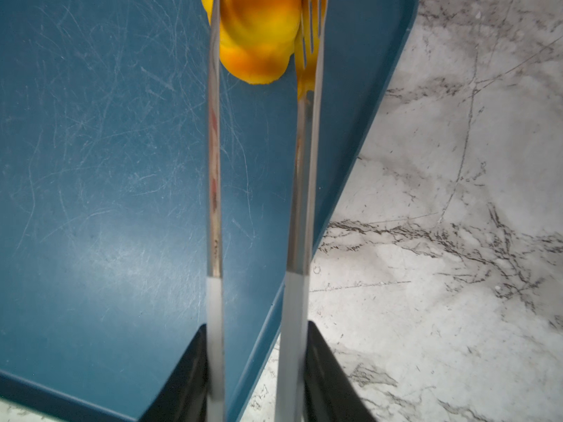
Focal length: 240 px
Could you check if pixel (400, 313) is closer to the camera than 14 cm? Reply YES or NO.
NO.
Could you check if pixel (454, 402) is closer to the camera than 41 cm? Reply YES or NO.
YES.
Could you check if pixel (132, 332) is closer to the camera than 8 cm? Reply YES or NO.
NO.
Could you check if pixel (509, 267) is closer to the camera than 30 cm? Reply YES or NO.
YES.
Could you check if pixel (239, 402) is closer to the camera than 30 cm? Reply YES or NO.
YES.
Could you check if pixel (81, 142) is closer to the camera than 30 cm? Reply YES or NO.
YES.
